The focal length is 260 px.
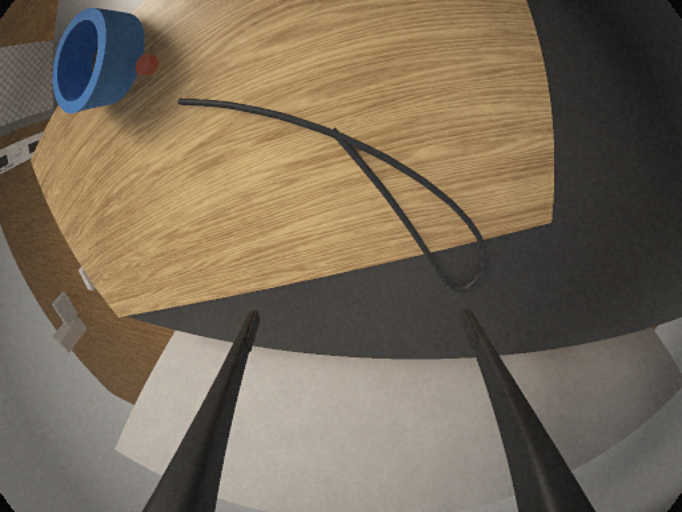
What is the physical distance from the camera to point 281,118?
0.540ft

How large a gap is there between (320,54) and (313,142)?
0.068m

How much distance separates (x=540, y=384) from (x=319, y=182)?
0.635 m

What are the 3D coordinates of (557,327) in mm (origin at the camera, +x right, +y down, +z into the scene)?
(326, 107, 282)

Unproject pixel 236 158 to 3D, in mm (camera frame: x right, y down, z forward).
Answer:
(-85, -79, 187)

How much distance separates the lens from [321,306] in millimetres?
271

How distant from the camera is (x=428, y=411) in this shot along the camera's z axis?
40.3cm

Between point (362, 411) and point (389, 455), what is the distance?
3.84 inches

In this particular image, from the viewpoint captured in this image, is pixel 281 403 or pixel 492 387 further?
pixel 281 403

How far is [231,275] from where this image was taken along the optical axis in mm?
254

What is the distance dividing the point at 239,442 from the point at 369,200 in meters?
0.429

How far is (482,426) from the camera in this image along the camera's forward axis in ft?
1.191

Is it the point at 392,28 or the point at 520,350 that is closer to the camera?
the point at 392,28

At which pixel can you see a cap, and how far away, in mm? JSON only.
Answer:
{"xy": [147, 64], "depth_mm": 128}

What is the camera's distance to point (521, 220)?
0.200 m

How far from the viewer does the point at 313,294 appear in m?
0.262

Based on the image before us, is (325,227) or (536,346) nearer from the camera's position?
(325,227)

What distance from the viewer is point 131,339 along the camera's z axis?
1.757 meters
